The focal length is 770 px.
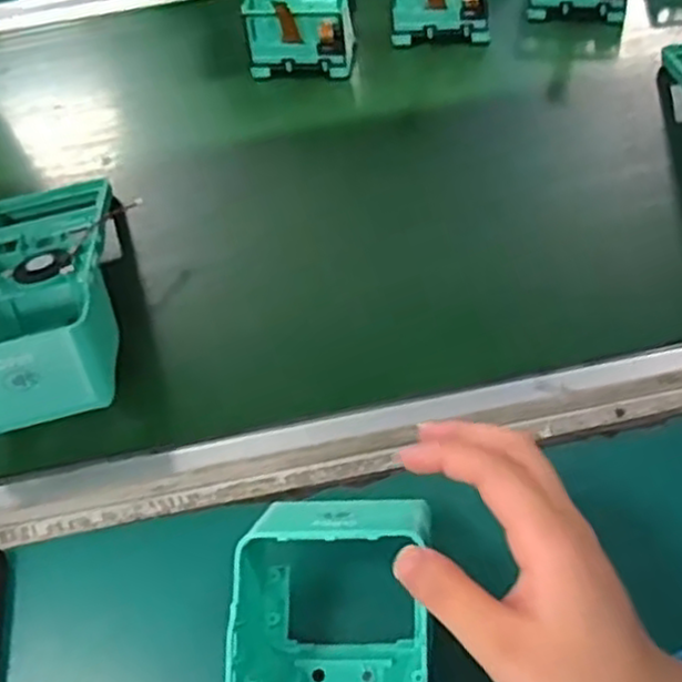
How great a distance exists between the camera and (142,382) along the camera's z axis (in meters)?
0.47

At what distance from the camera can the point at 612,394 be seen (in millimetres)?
396

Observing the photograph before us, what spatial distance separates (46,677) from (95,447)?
124 mm

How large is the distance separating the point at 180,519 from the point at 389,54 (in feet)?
1.25

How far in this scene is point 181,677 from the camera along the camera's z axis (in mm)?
357

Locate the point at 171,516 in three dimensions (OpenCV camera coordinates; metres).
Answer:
(-0.086, 0.091, 0.402)

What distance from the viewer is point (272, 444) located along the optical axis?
0.42m

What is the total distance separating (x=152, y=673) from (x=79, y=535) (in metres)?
0.08

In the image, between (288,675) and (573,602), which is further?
(288,675)

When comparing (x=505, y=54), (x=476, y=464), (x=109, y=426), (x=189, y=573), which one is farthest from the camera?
(x=505, y=54)

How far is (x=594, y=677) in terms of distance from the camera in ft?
0.80

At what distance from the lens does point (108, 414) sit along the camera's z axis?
44.2 cm

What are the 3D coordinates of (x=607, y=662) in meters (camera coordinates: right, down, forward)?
(0.090, 0.109, 0.244)

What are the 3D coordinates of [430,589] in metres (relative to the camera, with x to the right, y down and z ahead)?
(0.032, 0.090, 0.269)

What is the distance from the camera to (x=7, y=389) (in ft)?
1.37

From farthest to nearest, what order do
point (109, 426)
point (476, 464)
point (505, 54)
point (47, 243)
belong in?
1. point (505, 54)
2. point (47, 243)
3. point (109, 426)
4. point (476, 464)

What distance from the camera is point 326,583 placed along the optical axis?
0.35 m

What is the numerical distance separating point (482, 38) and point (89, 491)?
0.42 meters

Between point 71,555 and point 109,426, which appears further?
point 109,426

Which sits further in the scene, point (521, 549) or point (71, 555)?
point (71, 555)

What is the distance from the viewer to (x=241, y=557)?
0.33 metres

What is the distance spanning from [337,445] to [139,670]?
0.472ft

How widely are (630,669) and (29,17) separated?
67.8 centimetres
